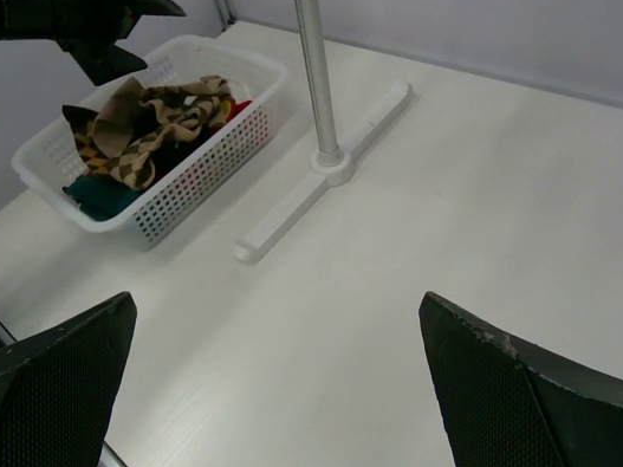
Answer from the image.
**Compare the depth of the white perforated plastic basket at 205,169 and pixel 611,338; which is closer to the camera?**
Pixel 611,338

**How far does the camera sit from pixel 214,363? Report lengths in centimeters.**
49.8 centimeters

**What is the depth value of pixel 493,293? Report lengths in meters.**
0.496 meters

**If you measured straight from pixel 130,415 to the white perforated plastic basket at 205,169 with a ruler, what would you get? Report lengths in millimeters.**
298 millimeters

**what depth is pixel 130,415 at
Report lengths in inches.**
18.8 inches

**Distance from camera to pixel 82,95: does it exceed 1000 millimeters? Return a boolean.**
False

